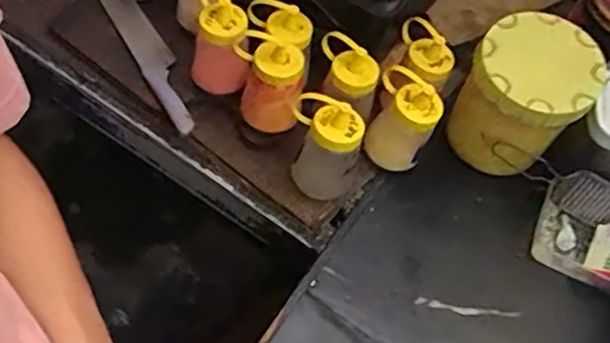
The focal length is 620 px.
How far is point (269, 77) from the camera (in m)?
0.694
